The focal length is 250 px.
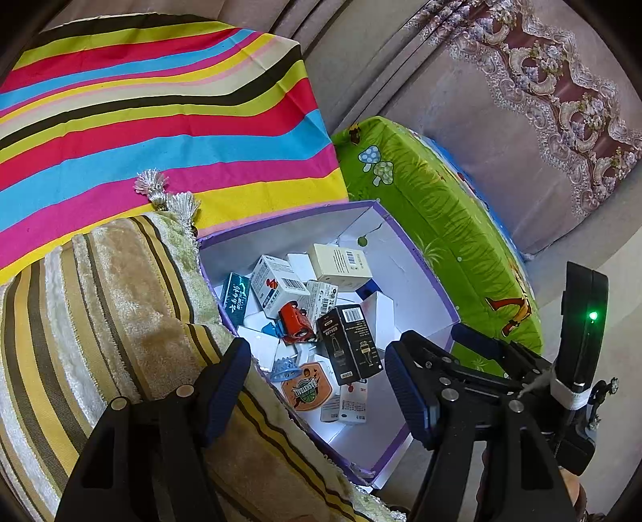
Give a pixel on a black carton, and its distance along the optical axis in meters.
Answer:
(353, 345), 0.249 meters

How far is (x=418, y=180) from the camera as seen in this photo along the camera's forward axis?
46.6 centimetres

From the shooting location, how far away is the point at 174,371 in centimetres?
8.0

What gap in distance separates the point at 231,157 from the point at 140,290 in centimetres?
23.1

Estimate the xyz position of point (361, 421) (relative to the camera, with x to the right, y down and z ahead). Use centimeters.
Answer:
(5.2, 16.7, 25.0)

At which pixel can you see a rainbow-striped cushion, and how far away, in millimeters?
(161,120), 231 millimeters

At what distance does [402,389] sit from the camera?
0.282ft

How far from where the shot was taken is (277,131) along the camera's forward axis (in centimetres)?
35.2

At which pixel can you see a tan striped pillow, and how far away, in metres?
(120, 300), 0.077 metres

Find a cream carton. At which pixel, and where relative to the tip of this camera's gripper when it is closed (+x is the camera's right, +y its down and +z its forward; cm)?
(341,262), offset (3.6, -5.5, 22.0)

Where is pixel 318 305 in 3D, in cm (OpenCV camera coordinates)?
(0.2, 3.3, 28.6)

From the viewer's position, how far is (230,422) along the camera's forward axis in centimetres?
8.3

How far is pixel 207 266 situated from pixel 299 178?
172mm

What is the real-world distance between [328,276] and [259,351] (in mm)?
136

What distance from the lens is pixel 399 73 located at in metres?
0.666

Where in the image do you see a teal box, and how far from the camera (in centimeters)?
(237, 296), 25.9 centimeters

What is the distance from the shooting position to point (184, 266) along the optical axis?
0.405 feet

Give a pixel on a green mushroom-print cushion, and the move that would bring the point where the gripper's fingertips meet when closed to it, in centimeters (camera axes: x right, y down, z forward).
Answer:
(433, 208), offset (24.9, -18.0, 34.0)

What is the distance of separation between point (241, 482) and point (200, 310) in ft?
0.279

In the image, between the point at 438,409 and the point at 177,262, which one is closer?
the point at 438,409

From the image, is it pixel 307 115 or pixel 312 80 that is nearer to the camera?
pixel 307 115

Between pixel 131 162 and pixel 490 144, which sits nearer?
pixel 131 162

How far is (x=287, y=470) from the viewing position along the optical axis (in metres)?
0.083
